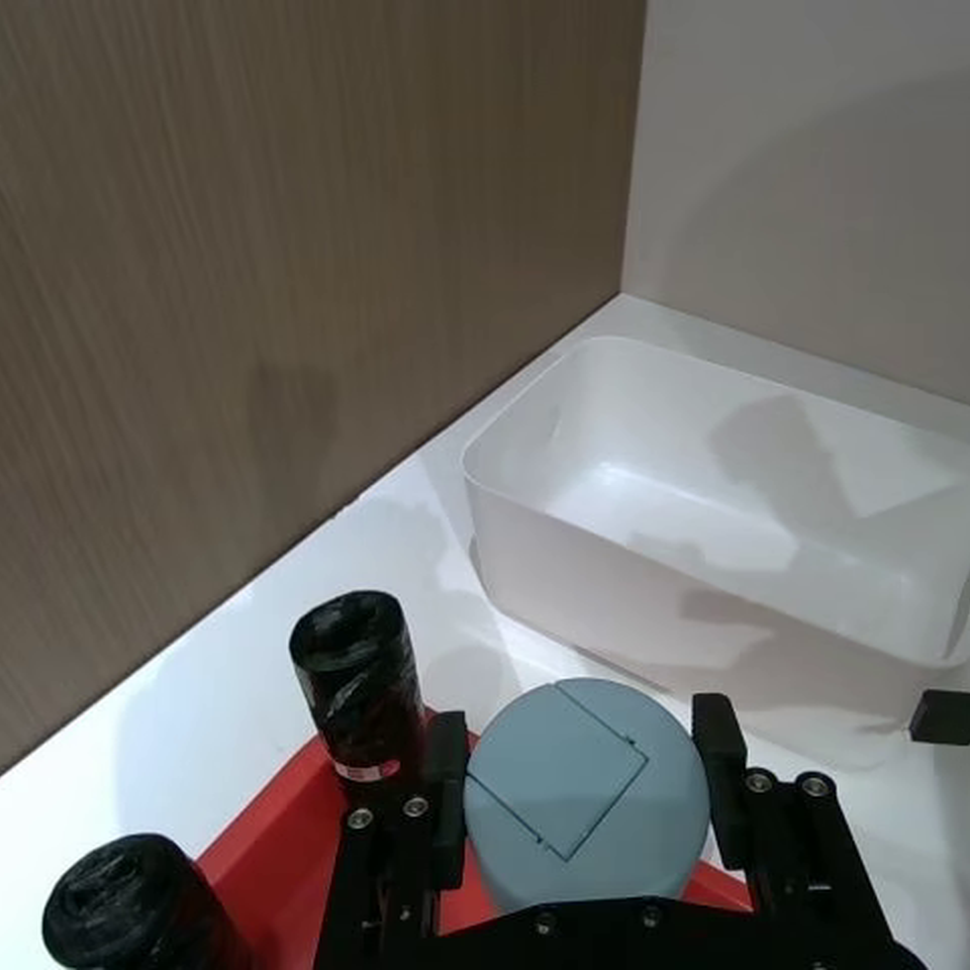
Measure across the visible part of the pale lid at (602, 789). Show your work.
Physical span ≈ 4.9 cm
Opposite edges: (463, 803), (705, 780)
Apparent span = √((705 − 463)² + (803 − 780)²) = 243 px
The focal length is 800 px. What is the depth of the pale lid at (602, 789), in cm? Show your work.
Depth = focal length × physical span ÷ apparent span = 800 × 4.9 ÷ 243 = 16.1 cm
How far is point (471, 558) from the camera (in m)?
0.580
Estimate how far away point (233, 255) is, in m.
0.444
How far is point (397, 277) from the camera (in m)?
0.567
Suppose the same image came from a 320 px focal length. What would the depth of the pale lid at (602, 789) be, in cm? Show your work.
Depth = focal length × physical span ÷ apparent span = 320 × 4.9 ÷ 243 = 6.5 cm
